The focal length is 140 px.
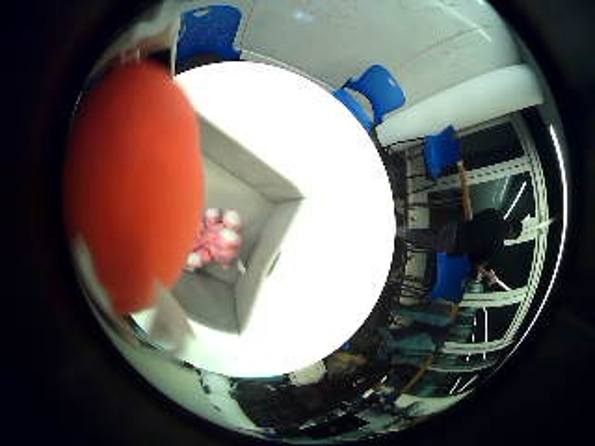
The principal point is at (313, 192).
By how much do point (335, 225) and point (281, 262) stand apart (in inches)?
7.34

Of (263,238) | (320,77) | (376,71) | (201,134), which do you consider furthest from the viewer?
(320,77)

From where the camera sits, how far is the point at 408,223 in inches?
82.09

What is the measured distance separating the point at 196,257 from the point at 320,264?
305 millimetres

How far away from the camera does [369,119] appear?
1171 millimetres

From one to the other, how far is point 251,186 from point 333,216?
24.4cm

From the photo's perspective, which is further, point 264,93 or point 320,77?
point 320,77

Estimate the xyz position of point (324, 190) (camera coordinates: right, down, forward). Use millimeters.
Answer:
(30, 1, 403)

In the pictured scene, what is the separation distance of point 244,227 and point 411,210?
274.7cm

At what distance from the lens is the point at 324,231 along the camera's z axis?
0.381 metres

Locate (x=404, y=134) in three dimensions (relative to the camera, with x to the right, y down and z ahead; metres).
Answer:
(1.203, -0.740, 1.559)

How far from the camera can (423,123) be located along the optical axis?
130.4cm

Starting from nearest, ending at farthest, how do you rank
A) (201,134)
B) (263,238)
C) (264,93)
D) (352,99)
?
(201,134) < (263,238) < (264,93) < (352,99)

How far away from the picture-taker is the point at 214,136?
0.159 meters

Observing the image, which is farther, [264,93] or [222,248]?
[264,93]

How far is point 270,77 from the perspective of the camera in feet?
1.225

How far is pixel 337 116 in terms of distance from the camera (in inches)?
19.56

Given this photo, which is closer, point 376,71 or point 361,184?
point 361,184

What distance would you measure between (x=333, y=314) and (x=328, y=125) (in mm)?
649

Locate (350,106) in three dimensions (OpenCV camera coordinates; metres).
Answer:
(0.315, -0.725, 1.067)

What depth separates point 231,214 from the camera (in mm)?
221

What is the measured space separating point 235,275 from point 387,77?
1.517 metres

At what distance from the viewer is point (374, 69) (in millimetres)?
855
